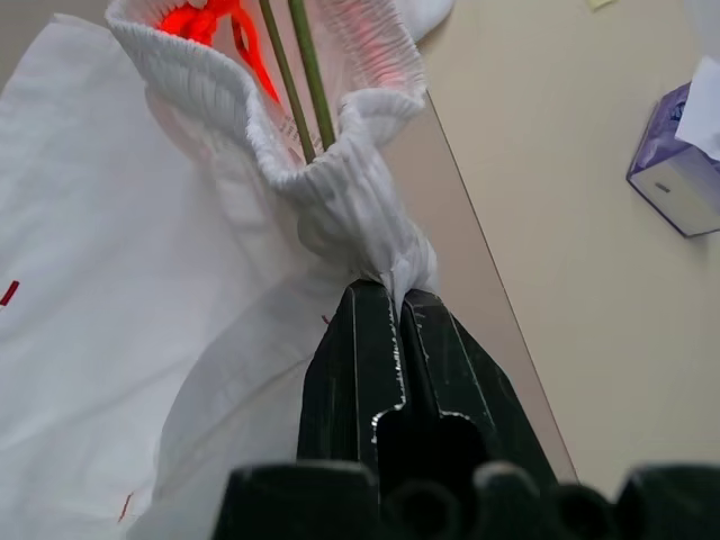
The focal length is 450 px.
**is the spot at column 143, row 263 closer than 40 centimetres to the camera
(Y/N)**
Y

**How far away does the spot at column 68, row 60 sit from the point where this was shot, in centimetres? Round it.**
25

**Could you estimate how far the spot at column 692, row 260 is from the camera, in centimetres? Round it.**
46

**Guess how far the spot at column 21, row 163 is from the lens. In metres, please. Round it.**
0.23

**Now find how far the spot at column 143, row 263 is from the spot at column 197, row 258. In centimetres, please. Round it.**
3

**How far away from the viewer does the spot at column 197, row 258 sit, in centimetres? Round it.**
25

